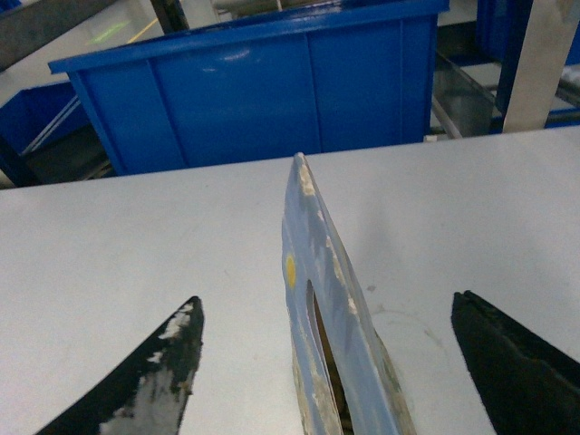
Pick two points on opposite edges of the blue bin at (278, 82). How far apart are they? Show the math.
Real size ≈ 43.9 cm
Edges: (82, 105), (434, 65)
Size in the image = √((434 - 82)² + (105 - 65)²) = 354 px
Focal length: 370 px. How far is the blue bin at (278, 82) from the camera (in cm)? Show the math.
Distance from the camera = focal length · real size / size in the image = 370 · 43.9 / 354 = 45.9 cm
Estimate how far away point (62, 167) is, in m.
0.614
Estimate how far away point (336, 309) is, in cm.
9.2
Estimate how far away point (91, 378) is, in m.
0.255
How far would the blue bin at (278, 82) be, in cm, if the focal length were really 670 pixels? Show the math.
Distance from the camera = focal length · real size / size in the image = 670 · 43.9 / 354 = 83.1 cm
